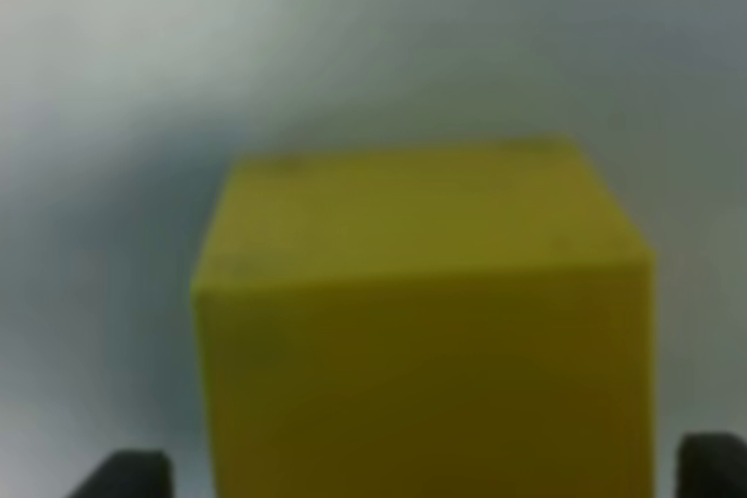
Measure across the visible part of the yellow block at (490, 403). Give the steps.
Real size ≈ 4.0 cm
Edges: (205, 403), (654, 403)
Apparent size = 654 − 205 = 449 px
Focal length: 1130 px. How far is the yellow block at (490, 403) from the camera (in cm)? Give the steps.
Distance from the camera = focal length × real size ÷ apparent size = 1130 × 4.0 ÷ 449 = 10.1 cm
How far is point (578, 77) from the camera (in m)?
0.132
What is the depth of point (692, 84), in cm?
13.2
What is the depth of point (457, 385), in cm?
10.0
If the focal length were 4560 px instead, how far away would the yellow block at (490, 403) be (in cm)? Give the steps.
Distance from the camera = focal length × real size ÷ apparent size = 4560 × 4.0 ÷ 449 = 40.6 cm
